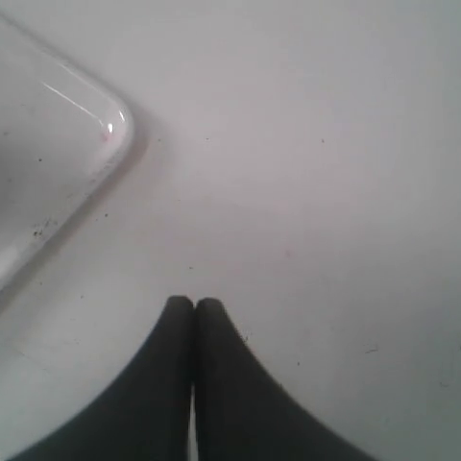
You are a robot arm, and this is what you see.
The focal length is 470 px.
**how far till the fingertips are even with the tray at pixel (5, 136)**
17.3 centimetres

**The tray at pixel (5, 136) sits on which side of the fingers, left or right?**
left

